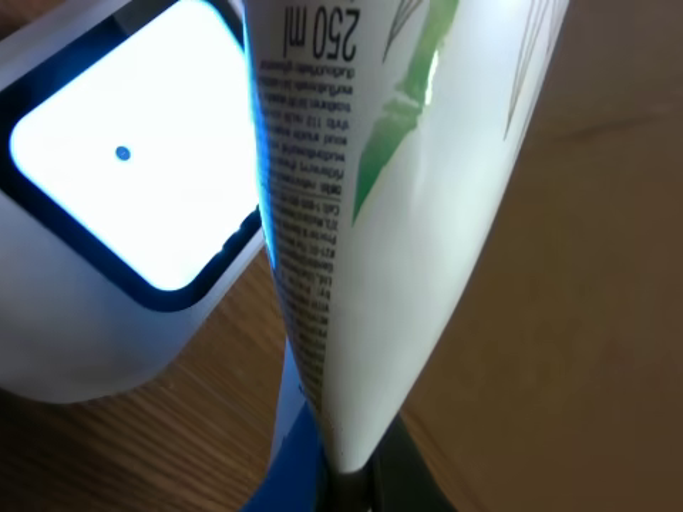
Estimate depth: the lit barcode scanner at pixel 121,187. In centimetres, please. 13 centimeters
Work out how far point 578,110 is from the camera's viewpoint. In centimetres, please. 20 centimeters
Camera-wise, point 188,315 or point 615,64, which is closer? point 188,315
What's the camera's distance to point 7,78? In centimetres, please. 11 centimeters
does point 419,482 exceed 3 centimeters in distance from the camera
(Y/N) Y
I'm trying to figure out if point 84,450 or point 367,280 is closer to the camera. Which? point 367,280
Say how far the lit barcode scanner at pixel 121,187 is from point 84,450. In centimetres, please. 11 centimeters
